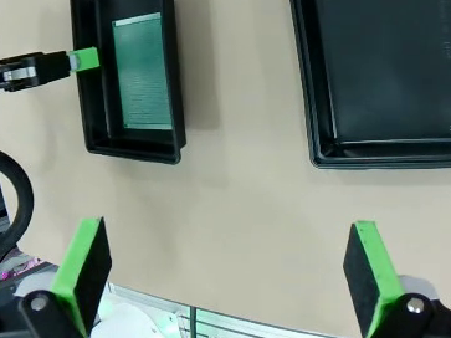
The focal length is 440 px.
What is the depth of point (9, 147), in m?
0.701
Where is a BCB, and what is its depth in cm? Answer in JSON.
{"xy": [138, 87], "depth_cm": 47.2}
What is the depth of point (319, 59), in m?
0.361
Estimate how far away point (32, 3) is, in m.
0.592
